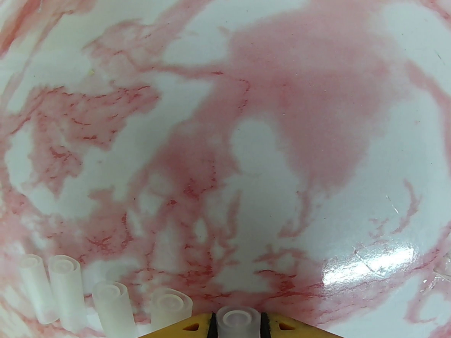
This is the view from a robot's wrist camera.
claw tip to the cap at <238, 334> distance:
1.0 centimetres
